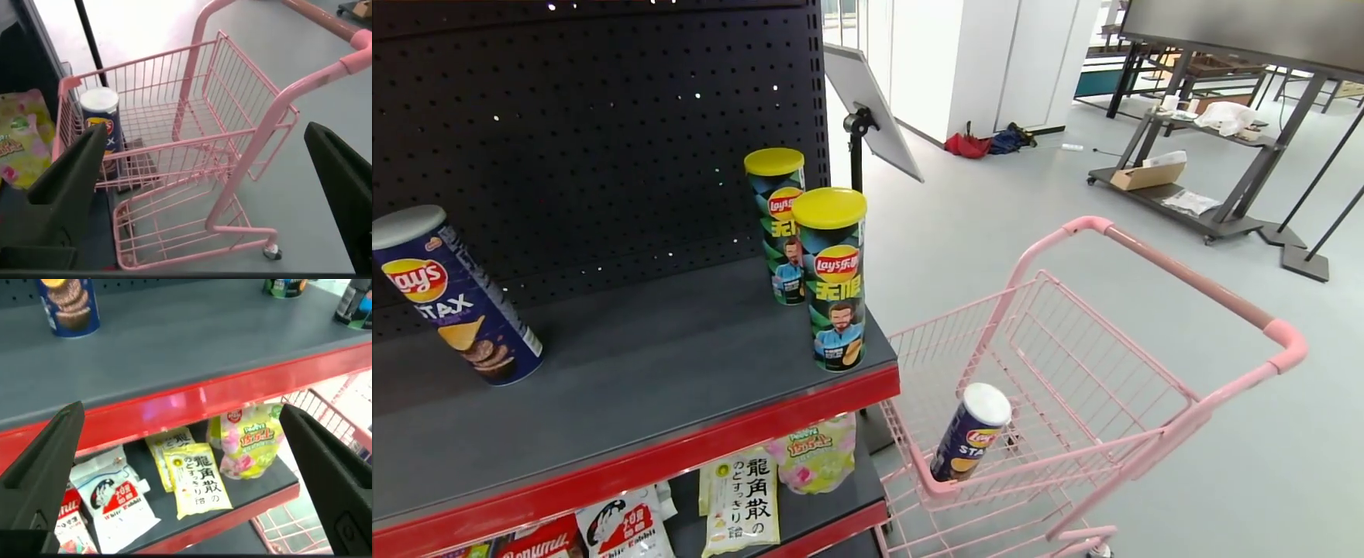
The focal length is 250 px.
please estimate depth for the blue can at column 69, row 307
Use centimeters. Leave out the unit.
30.0
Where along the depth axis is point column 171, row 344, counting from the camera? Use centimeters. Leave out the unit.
31.9
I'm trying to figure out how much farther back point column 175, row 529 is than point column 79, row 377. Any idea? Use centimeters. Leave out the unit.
30.5
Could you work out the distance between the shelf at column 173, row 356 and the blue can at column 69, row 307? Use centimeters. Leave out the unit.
14.2
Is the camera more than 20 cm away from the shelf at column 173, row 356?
yes
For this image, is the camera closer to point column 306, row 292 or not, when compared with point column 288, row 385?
no
